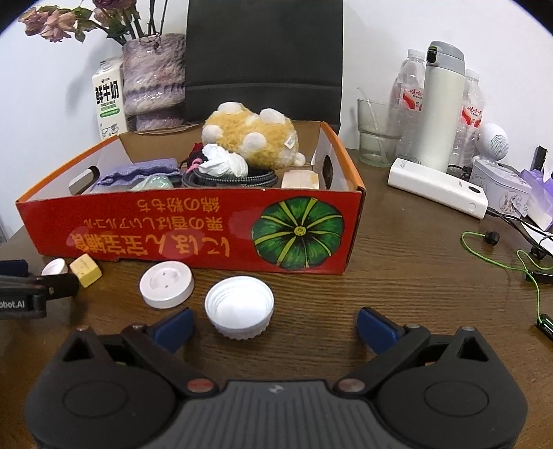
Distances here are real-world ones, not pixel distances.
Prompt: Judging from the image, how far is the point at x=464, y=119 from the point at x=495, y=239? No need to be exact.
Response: It comes to 30 cm.

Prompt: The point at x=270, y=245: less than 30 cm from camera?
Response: yep

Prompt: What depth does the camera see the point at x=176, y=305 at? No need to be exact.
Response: Around 17 cm.

